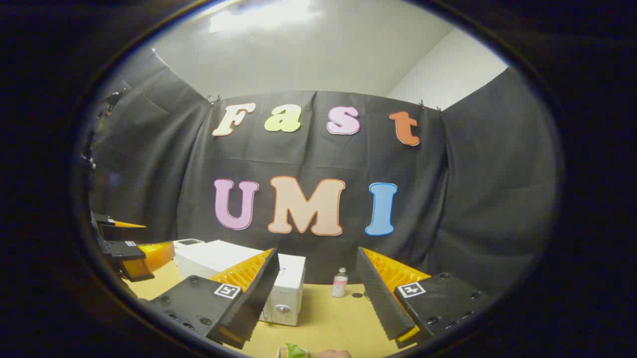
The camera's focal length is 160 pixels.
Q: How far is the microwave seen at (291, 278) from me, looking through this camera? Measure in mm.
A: 385 mm
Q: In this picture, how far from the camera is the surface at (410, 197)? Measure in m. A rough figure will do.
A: 0.79 m
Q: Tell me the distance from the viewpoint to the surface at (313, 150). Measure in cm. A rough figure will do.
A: 86 cm
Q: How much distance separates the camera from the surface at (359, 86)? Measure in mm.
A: 1808 mm
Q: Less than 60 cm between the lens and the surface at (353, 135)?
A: no
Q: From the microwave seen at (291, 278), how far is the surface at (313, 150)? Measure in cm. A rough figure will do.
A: 70 cm
